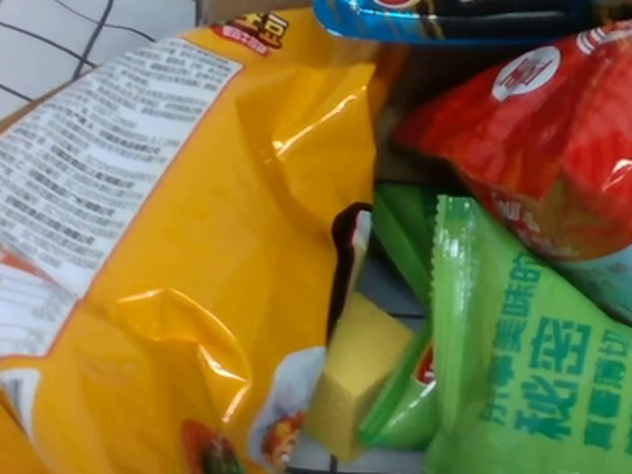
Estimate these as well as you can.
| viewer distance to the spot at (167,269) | 25.9 centimeters |
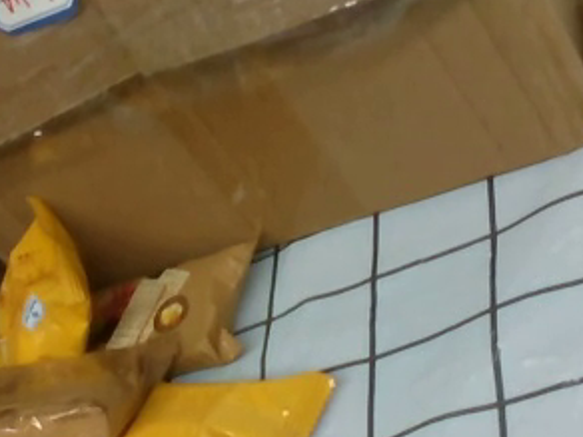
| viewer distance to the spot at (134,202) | 49.4 centimeters |
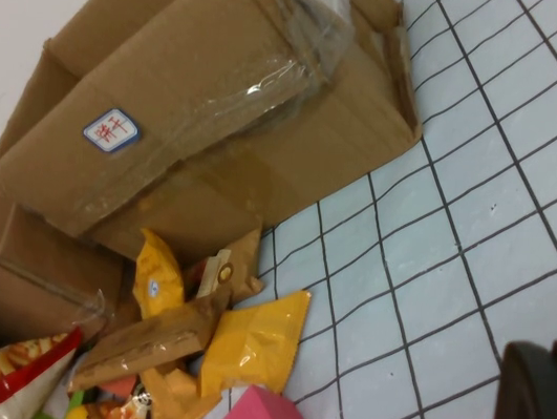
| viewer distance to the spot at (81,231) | 50.7 centimeters |
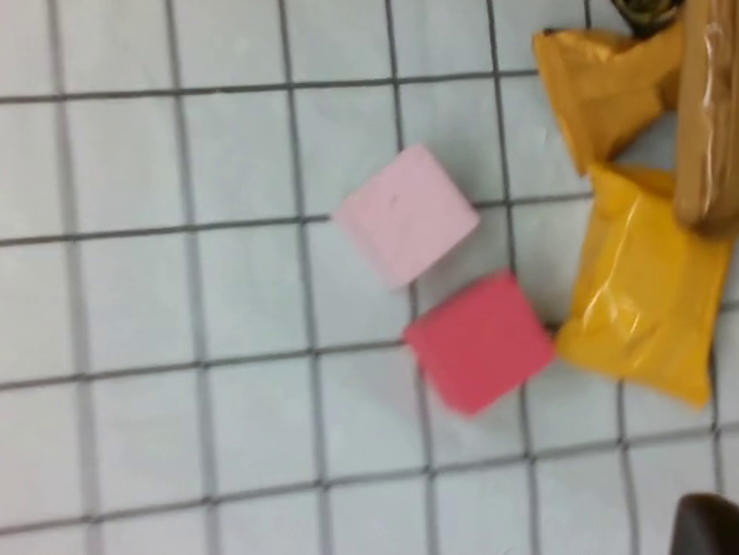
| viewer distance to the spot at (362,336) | 32.9 centimeters |
